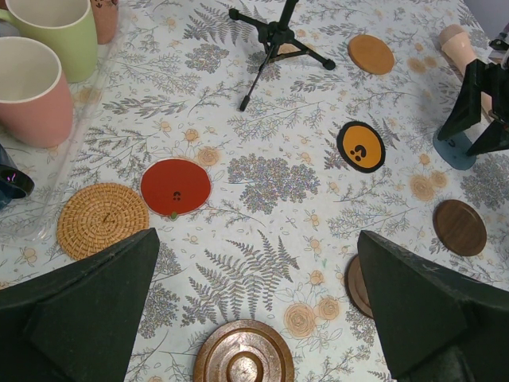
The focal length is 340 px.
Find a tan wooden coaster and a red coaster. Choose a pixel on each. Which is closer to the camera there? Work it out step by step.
Tan wooden coaster: pixel (244, 352), depth ≈ 37.3 cm
Red coaster: pixel (174, 182), depth ≈ 43.3 cm
Comparison: 37.3 < 43.3
Closer to the camera: tan wooden coaster
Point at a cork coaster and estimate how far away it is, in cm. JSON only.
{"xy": [104, 215], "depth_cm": 39.5}
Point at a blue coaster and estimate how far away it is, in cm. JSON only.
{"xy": [450, 147], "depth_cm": 58.3}
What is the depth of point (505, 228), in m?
0.545
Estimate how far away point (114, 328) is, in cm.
10.5
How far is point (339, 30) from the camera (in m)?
0.633
